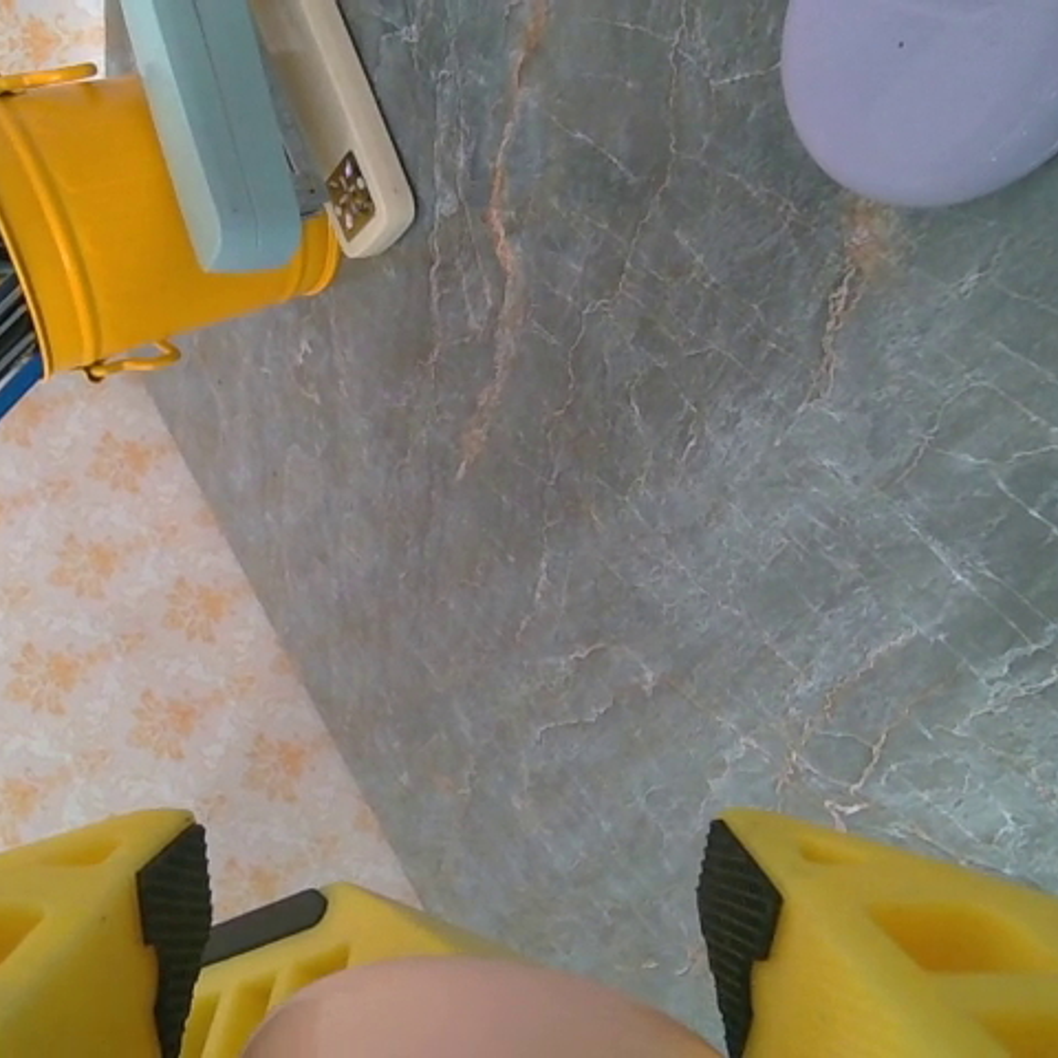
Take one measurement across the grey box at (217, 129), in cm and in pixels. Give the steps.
Physical size ~ 3.8 cm
Opposite edges: (161, 144), (276, 114)
Size in the image = sqrt((276 - 161)**2 + (144 - 114)**2) = 119 px
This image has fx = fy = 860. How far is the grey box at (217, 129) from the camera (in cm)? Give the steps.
Distance = focal length * physical size / size in the image = 860 * 3.8 / 119 = 27.5 cm
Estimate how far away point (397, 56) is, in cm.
25.7
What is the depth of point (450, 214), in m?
0.266
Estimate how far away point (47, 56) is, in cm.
49.3
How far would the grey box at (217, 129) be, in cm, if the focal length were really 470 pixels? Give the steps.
Distance = focal length * physical size / size in the image = 470 * 3.8 / 119 = 15.0 cm
